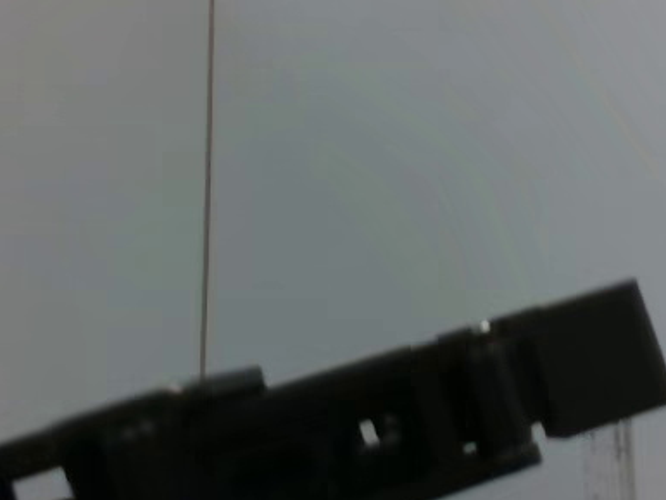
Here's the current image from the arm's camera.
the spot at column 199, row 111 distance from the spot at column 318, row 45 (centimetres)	8
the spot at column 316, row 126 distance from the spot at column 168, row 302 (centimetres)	12
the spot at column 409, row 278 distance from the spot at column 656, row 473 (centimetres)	14
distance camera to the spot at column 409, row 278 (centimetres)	50
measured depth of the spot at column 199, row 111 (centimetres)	58
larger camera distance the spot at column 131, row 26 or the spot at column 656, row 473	spot at column 131, row 26
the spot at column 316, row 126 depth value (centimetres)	54
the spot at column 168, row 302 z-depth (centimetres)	55
